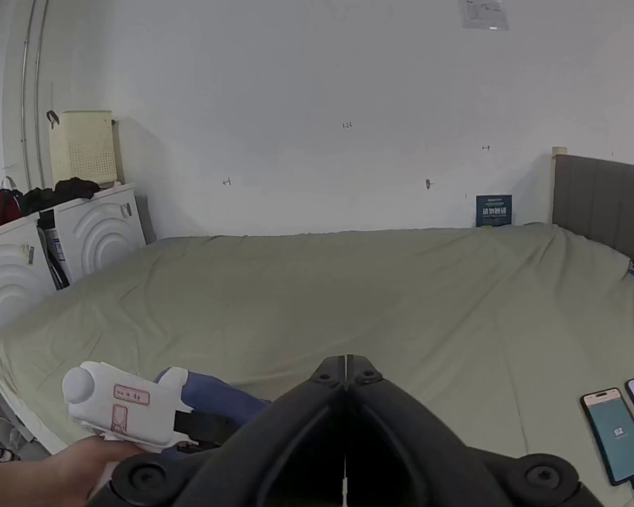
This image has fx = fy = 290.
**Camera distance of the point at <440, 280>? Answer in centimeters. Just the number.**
70.2

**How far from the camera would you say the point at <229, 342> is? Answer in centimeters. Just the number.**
57.9

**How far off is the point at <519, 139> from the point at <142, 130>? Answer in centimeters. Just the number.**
204.3

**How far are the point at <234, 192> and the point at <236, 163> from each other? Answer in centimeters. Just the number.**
15.0

